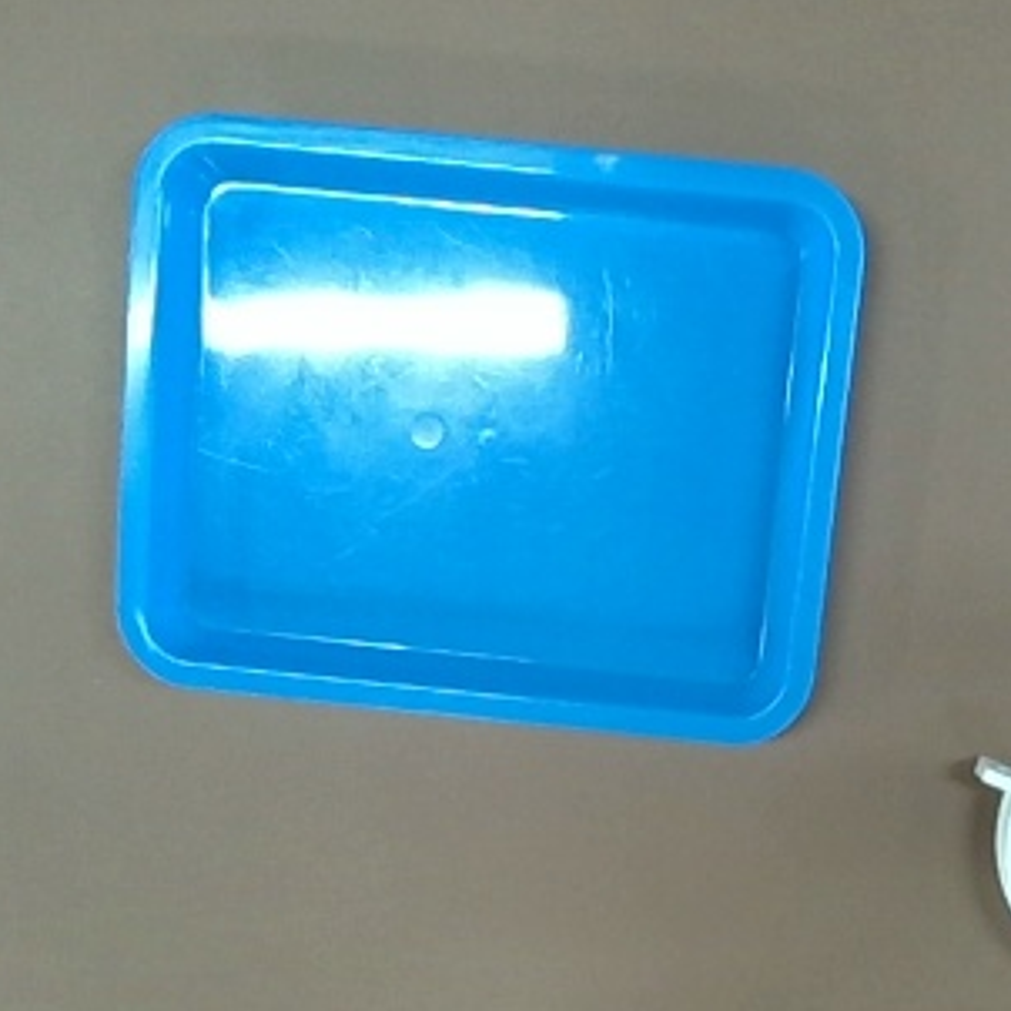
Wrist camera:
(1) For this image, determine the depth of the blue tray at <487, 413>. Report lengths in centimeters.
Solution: The blue tray at <487, 413> sits about 62.2 cm away.
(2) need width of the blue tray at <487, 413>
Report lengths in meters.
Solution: That'd be about 0.331 m.
